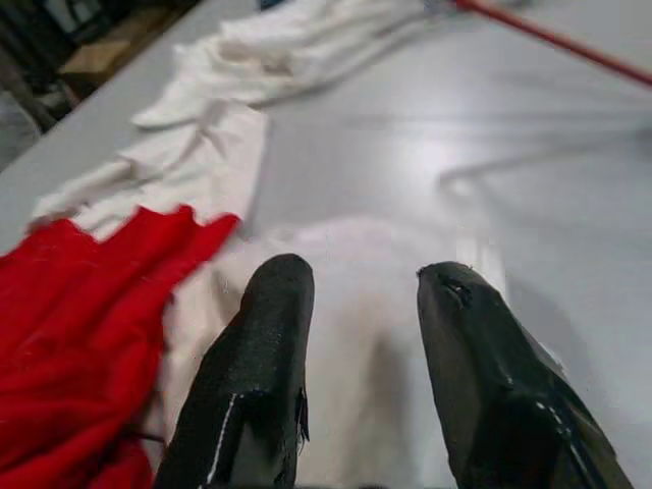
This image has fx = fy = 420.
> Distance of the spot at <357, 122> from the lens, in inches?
around 13.8 in
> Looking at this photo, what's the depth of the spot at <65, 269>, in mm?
around 278 mm
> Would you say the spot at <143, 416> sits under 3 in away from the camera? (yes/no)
no
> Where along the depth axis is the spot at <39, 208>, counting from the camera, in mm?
around 348 mm
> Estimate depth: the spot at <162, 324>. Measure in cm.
around 22.0 cm
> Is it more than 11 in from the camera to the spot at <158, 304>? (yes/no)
no
